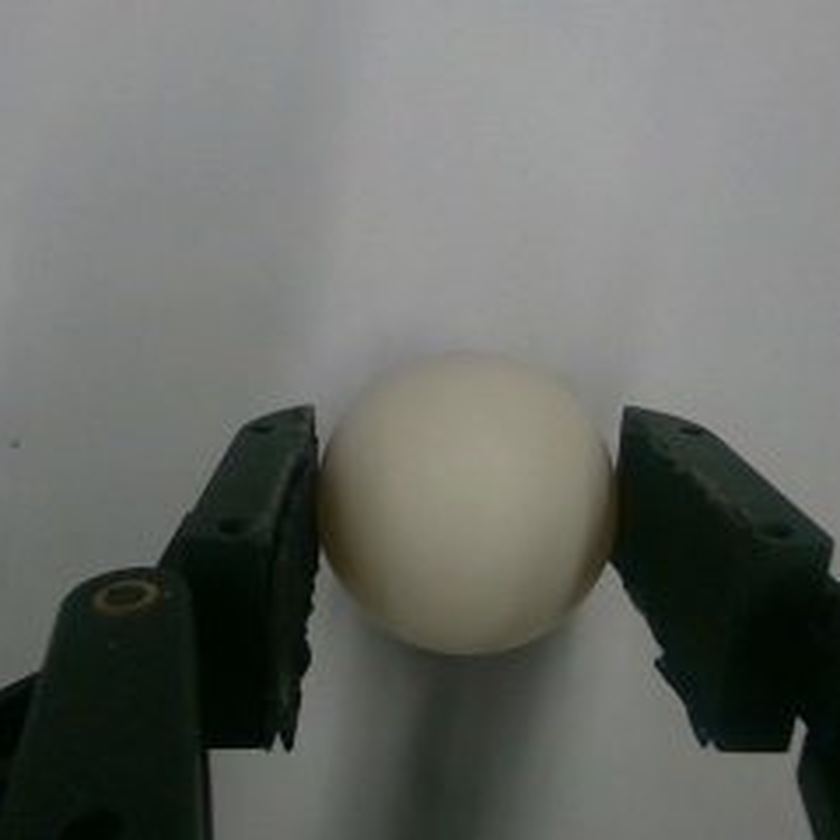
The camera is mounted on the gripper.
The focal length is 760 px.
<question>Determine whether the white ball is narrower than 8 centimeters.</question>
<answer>Yes</answer>
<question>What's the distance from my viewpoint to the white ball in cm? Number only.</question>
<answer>8.2</answer>
